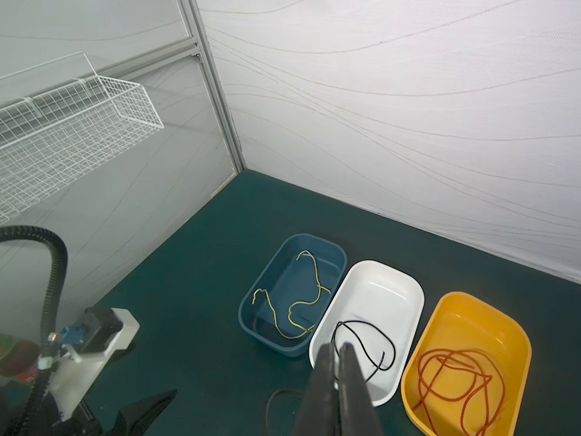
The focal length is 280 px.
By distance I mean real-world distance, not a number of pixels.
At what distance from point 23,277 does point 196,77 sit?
0.566 meters

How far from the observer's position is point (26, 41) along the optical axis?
0.547 metres

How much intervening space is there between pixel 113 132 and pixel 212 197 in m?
0.360

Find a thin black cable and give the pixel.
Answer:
[267, 409]

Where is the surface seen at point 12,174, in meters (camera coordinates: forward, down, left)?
(0.578, -0.075, 0.477)

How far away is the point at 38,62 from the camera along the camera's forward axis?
568 mm

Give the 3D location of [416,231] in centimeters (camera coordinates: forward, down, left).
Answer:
(71.8, 3.3, -34.6)

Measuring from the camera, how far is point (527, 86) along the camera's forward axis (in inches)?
15.89

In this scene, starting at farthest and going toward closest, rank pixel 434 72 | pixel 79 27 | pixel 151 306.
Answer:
pixel 151 306
pixel 79 27
pixel 434 72

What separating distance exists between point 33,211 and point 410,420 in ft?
2.594

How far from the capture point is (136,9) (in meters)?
0.652

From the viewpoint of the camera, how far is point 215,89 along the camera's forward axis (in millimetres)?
851

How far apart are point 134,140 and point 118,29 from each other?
22.0 centimetres

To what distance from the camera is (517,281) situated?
57.5 centimetres

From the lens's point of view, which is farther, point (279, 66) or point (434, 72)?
point (279, 66)

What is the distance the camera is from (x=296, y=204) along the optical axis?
87.0 cm

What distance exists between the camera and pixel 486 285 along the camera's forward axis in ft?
1.926

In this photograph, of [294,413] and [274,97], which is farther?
[274,97]
